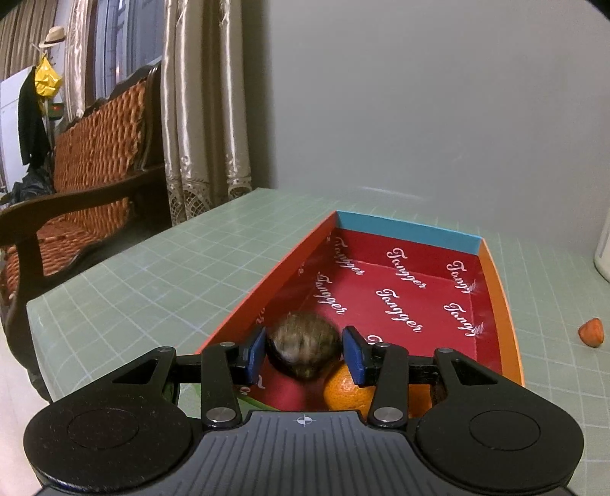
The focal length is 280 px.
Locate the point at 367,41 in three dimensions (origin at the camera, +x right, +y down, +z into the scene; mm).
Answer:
(123, -434, 422)

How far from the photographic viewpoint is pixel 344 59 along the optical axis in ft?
1.522

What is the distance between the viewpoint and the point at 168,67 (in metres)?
0.489

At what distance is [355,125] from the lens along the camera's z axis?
20.45 inches

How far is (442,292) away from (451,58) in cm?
42.2

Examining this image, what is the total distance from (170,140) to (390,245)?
55.0 centimetres

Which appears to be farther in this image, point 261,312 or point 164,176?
point 164,176

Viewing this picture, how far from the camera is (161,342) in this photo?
0.696ft

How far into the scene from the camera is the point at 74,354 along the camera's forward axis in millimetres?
184

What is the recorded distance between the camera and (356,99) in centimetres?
49.3

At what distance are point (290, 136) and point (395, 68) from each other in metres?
0.283

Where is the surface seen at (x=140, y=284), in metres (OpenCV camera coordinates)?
(-0.187, 0.023, 0.287)

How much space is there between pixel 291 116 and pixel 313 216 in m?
0.284

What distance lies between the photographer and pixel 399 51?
15.86 inches

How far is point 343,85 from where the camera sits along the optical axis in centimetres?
49.2

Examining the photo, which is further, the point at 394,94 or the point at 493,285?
the point at 394,94

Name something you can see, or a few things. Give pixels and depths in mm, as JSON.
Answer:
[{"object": "green grid mat", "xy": [153, 275], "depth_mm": 305}, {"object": "brown fuzzy fruit", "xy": [303, 340], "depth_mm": 133}, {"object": "orange", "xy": [345, 395], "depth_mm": 137}, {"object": "wooden sofa", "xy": [95, 153], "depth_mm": 839}, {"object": "red-lined box", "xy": [400, 237], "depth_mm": 293}]

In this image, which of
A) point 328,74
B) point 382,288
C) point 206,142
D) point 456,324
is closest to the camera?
point 456,324
